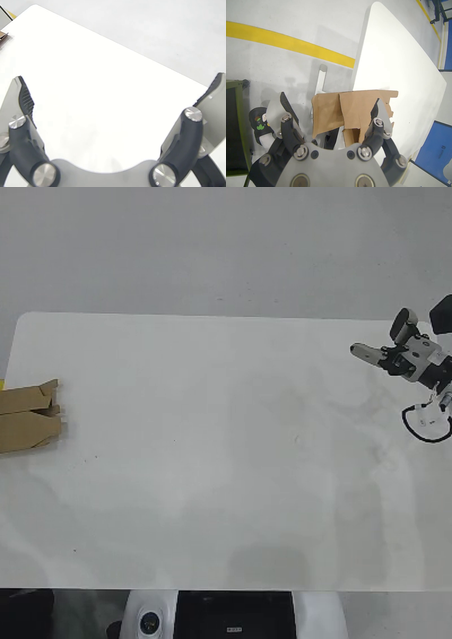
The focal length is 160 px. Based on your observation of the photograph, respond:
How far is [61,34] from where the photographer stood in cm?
51.5

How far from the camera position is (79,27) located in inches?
19.83

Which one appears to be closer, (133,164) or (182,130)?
(182,130)

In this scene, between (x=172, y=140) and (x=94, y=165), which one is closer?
(x=172, y=140)

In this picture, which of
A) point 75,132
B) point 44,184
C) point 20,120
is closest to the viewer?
point 44,184

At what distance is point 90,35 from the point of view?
47.0 centimetres

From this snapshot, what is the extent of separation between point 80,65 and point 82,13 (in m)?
1.111

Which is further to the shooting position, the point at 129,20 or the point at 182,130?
the point at 129,20

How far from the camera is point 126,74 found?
0.374m

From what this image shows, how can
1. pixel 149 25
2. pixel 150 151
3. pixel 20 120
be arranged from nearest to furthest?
pixel 20 120 < pixel 150 151 < pixel 149 25

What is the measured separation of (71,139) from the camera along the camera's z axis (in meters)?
0.350

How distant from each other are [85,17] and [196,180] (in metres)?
1.359

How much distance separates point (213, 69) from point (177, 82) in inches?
31.57

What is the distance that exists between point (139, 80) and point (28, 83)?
0.319 m

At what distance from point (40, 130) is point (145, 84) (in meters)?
0.262

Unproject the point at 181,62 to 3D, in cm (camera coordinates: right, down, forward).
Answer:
(45.8, -20.6, 103.0)

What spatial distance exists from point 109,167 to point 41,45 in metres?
0.429

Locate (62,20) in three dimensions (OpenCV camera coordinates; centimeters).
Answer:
(-18.4, -26.5, 54.6)

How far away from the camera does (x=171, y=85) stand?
1.080ft

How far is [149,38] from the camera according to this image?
3.898 ft

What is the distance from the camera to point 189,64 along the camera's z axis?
3.307 ft

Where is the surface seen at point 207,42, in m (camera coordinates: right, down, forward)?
(0.658, -0.350, 1.034)

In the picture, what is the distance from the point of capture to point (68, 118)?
14.72 inches
